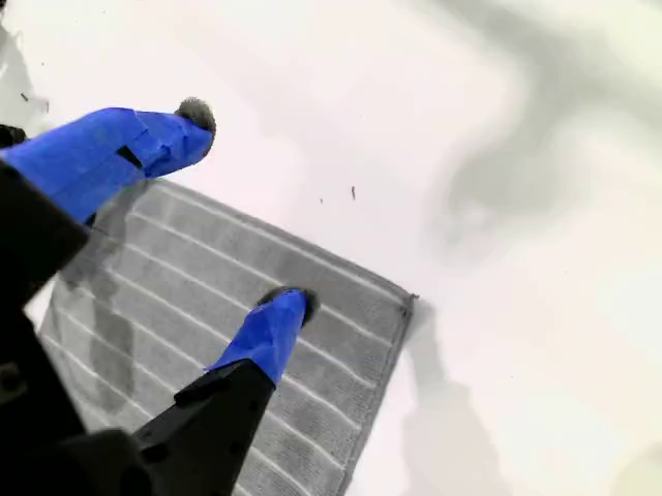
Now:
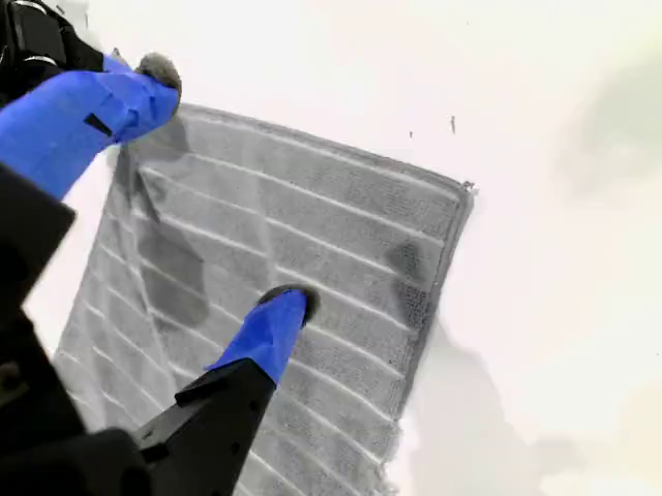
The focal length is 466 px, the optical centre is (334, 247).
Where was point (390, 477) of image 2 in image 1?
out of view
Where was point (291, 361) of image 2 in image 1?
hidden
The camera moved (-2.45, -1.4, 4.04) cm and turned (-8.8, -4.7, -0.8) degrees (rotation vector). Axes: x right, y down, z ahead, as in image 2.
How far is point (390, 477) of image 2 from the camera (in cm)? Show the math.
Match in image 1: out of view, so can't triangulate
Depth by eye ≈ 24.3 cm
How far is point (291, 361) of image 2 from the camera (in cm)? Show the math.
Match in image 1: hidden, so can't triangulate
Depth by eye ≈ 27.5 cm
